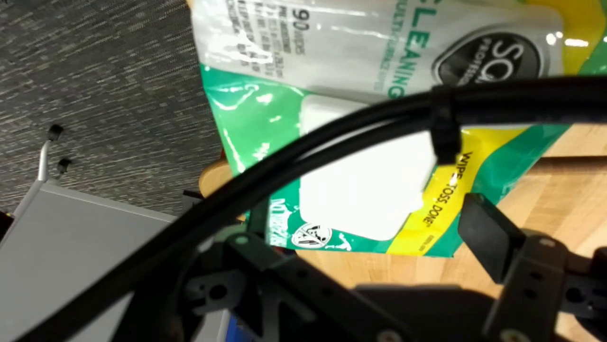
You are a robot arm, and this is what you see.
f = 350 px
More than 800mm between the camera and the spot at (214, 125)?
Yes.
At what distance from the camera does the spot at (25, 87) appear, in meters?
~1.587m.
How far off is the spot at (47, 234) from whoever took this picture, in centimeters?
~192.1cm.
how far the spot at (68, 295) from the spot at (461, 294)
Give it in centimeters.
~224.1cm.
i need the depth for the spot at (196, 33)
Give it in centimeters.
~13.0cm.
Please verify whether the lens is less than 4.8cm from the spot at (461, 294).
No.
